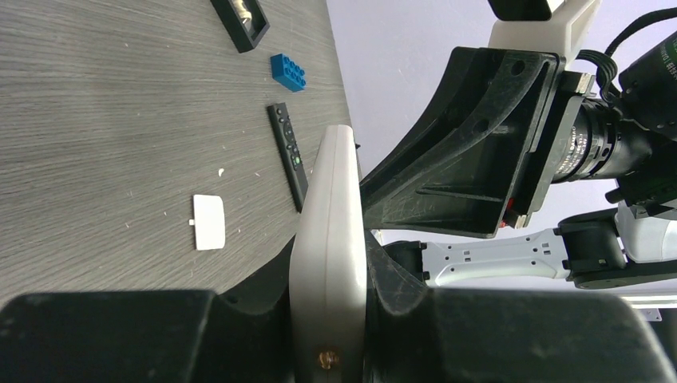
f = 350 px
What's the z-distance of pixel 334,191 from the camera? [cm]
Its depth is about 10.1 centimetres.
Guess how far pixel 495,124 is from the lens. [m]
I'd say 0.170 metres.
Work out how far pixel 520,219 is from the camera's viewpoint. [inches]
About 7.7 inches from the camera.
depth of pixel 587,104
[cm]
20.7 centimetres from the camera.
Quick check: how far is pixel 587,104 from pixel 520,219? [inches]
That's roughly 3.3 inches.
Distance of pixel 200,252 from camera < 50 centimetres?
Yes
